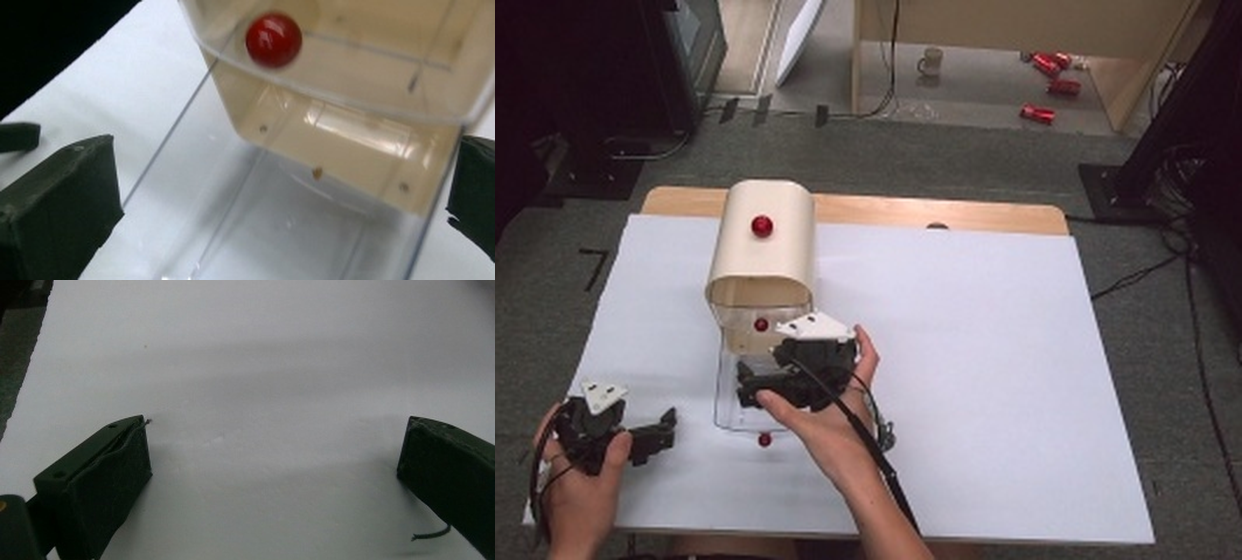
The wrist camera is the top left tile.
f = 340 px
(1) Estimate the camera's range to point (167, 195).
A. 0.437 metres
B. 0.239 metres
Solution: B. 0.239 metres
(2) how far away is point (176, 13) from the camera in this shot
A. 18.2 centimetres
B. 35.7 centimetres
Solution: B. 35.7 centimetres
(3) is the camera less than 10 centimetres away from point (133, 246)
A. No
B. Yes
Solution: A. No
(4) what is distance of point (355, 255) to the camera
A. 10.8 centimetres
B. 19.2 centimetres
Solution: B. 19.2 centimetres
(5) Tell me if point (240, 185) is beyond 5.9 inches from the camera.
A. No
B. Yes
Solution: B. Yes
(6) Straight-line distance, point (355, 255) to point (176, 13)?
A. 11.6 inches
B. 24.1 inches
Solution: A. 11.6 inches
